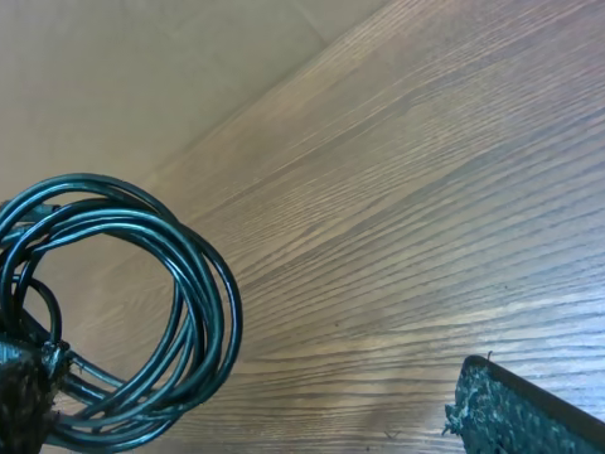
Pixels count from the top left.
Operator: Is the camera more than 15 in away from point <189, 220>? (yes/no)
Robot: yes
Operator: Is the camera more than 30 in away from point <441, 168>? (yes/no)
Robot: no
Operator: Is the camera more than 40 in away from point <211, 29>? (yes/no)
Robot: no
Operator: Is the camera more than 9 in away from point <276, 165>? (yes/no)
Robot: yes
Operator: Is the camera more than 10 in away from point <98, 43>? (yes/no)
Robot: yes
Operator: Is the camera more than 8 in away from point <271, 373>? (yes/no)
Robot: yes
